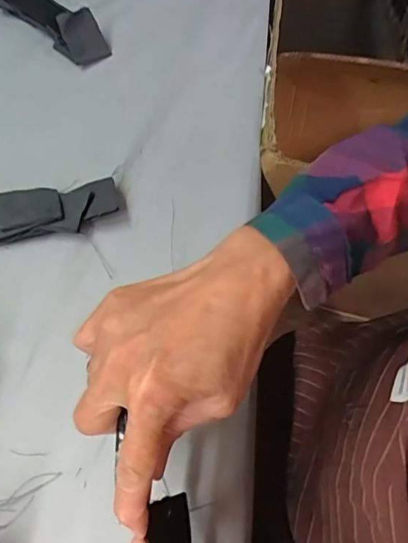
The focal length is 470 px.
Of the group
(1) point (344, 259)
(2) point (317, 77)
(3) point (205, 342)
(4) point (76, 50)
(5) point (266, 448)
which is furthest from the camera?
(2) point (317, 77)

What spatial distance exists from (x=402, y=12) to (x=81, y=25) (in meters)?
1.18

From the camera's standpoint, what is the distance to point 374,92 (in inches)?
34.35

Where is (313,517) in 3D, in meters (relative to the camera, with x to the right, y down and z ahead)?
(0.077, 0.172, 0.332)

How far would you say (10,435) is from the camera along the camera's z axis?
318mm

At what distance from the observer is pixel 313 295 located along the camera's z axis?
248mm

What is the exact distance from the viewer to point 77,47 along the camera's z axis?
510 millimetres

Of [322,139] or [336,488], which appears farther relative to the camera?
[322,139]

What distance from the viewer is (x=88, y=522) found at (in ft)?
0.96

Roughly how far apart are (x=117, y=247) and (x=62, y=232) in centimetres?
4.7

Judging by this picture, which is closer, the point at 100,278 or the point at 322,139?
the point at 100,278

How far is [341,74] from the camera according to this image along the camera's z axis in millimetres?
832

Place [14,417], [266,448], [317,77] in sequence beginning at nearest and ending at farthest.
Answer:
1. [14,417]
2. [266,448]
3. [317,77]

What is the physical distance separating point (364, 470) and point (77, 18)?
51.0 centimetres

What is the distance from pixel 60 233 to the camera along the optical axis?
0.39m

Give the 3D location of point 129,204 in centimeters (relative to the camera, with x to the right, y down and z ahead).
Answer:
(-6.7, -6.0, 42.4)

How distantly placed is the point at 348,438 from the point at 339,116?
78.3cm

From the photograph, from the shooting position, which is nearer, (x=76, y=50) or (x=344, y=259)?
(x=344, y=259)

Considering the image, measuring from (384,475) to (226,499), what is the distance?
97mm

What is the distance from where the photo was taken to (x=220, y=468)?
30.9 cm

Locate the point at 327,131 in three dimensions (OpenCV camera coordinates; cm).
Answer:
(25.8, -29.4, 100.6)

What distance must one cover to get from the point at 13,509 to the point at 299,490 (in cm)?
19.9

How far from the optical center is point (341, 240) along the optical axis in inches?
10.06
